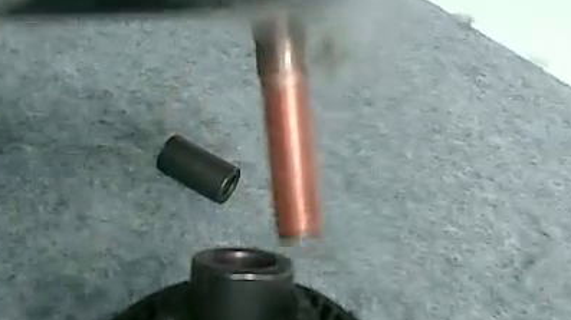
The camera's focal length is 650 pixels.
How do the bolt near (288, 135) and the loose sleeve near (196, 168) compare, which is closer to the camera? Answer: It looks like the bolt is nearer.
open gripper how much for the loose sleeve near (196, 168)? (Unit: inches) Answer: The loose sleeve near (196, 168): about 0.7 inches.
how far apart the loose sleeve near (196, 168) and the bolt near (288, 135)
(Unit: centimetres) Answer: Close to 16.6 centimetres.
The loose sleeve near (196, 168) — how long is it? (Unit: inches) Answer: My estimate is 1.4 inches.
